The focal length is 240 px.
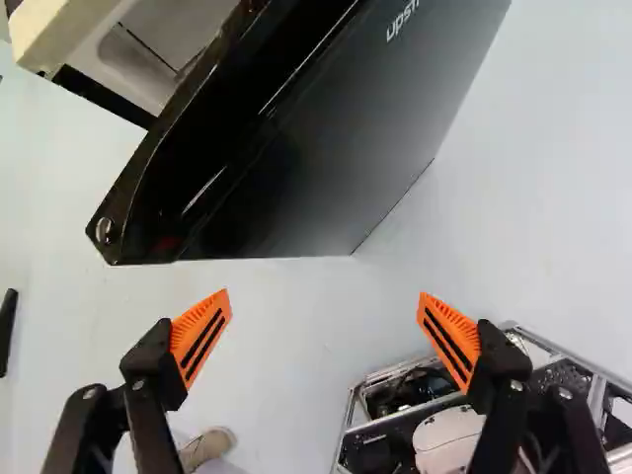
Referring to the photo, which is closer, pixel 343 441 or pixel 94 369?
pixel 343 441

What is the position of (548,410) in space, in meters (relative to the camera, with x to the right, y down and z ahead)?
(0.094, 0.069, 0.097)

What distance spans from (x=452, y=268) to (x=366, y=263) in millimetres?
285

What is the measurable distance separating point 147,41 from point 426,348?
954mm

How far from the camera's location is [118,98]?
8.03 inches

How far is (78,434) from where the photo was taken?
0.268 feet

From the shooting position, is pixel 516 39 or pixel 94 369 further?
pixel 94 369

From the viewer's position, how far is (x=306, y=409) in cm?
89.6

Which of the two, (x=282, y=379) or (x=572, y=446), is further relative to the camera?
(x=282, y=379)

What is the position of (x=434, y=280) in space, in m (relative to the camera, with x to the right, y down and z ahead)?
(0.368, 0.114, 0.805)

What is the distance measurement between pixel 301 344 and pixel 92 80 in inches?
35.16

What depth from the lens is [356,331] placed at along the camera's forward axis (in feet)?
2.830

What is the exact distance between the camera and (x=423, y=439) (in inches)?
16.69

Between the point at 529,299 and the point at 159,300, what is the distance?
1.457 metres

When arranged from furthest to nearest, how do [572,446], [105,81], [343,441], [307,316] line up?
[307,316]
[343,441]
[105,81]
[572,446]

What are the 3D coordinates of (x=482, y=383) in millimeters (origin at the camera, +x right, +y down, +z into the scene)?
(74, 64, 110)

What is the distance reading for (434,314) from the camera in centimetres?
15.7

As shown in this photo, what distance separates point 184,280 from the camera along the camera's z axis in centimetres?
106.1

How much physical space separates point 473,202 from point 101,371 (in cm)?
183.4

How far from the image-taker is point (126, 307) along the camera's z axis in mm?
1138

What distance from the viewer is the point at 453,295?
30.99 inches

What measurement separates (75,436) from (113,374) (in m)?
1.528

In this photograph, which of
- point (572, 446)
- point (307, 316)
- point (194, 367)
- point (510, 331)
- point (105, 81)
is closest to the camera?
point (572, 446)
